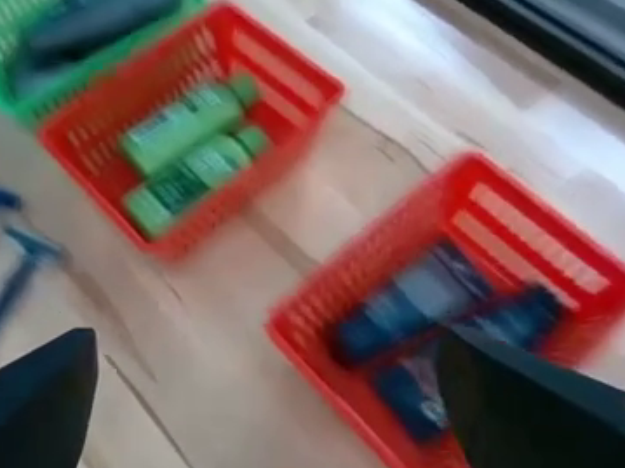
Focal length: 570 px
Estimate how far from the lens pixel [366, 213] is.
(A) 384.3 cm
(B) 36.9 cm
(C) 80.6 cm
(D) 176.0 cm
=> (B) 36.9 cm
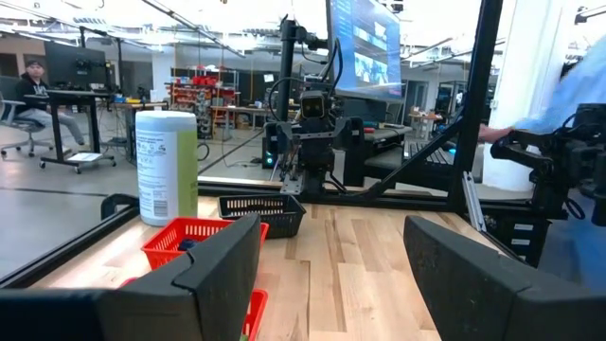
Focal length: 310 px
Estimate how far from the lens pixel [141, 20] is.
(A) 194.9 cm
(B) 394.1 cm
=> (B) 394.1 cm
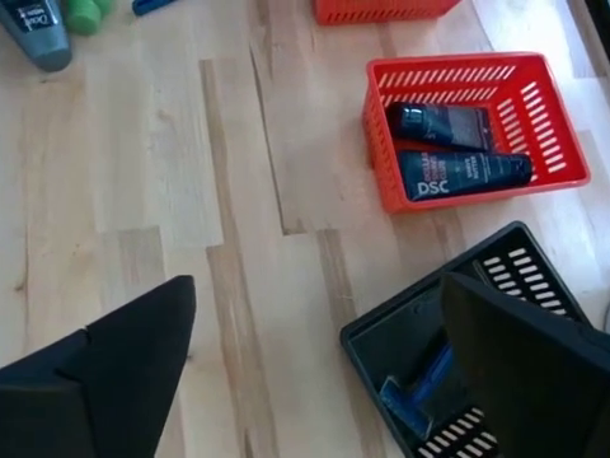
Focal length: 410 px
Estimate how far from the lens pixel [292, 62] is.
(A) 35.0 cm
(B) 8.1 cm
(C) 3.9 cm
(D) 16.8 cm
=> (A) 35.0 cm
